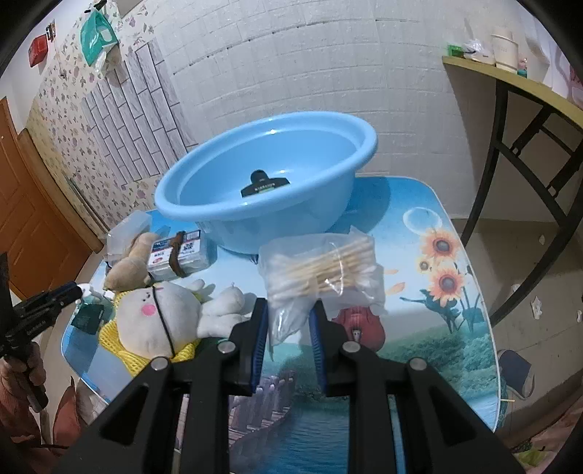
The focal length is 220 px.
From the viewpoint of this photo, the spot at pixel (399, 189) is 27.0cm away.
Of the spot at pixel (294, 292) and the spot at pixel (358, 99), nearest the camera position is the spot at pixel (294, 292).
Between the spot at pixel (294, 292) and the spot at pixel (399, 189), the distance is 23.7cm.
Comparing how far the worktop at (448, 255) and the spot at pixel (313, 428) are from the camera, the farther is the worktop at (448, 255).
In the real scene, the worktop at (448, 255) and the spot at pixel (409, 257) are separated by 4.5cm, point to point.
